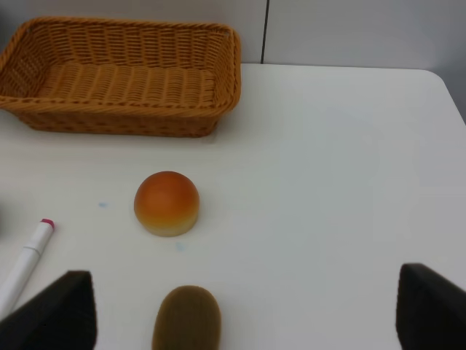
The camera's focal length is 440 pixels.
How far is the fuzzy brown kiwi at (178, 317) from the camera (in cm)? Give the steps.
True span ≈ 5.0 cm
Opposite edges: (156, 317), (220, 317)
Apparent span = 220 − 156 = 64 px
Distance = focal length × true span ÷ apparent span = 440 × 5.0 ÷ 64 = 34.4 cm
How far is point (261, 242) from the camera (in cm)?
45.1
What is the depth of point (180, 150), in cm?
53.5
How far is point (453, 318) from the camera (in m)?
0.087
